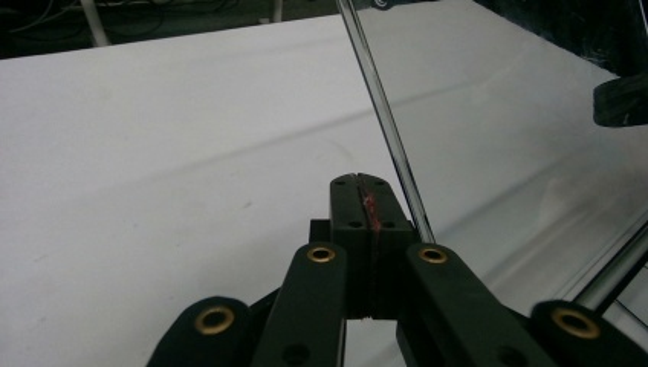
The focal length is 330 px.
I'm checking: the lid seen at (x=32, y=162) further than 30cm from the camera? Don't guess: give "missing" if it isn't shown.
missing
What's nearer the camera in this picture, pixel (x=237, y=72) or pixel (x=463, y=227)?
Pixel (x=463, y=227).
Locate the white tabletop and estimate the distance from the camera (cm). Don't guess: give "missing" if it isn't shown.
(x=168, y=153), 18.4cm
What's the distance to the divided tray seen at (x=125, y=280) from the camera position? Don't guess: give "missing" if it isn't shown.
missing
